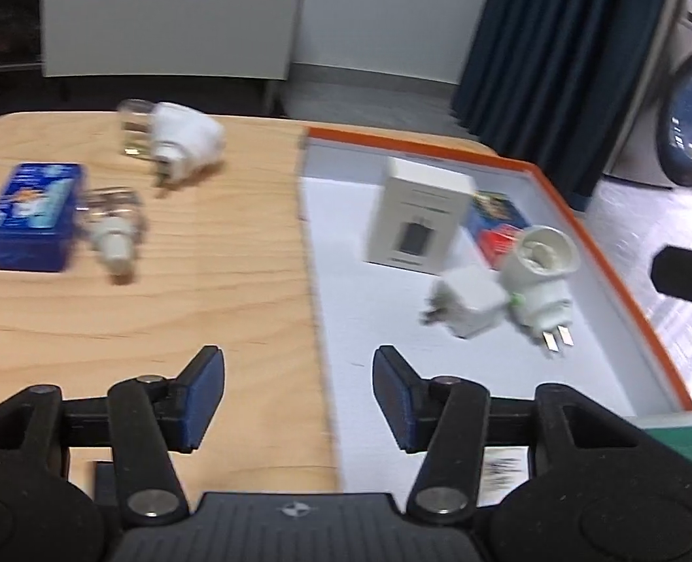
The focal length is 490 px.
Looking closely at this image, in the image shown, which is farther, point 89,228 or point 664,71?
point 664,71

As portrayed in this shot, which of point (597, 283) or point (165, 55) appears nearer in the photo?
point (597, 283)

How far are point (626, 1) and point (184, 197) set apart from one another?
103.6 cm

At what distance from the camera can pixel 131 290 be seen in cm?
25.1

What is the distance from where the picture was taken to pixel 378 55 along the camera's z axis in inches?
56.04

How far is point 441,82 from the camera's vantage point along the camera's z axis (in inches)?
60.18

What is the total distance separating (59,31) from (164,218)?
0.78 m

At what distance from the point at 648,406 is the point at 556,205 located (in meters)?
0.17

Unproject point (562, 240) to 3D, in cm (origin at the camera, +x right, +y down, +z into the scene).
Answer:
(13.7, -2.4, 28.5)

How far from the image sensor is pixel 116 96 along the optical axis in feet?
3.66

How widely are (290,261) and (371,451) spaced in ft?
0.43

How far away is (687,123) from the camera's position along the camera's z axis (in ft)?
3.93

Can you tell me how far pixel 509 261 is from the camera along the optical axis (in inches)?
11.07

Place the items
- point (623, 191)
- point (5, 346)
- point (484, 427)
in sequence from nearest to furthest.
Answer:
point (484, 427), point (5, 346), point (623, 191)

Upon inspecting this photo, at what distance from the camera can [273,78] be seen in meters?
0.98

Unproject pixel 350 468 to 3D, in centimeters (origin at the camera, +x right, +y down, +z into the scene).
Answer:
(0.3, 8.2, 20.3)

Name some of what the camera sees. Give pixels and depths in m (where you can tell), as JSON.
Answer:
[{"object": "white box", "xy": [416, 215], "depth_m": 0.283}, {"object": "white charger cube", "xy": [464, 302], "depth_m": 0.266}, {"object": "blue tin", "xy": [34, 217], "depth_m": 0.233}, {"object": "orange-rimmed white tray", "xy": [465, 368]}, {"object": "colourful card pack", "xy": [494, 217], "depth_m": 0.355}]

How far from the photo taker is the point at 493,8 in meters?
1.21
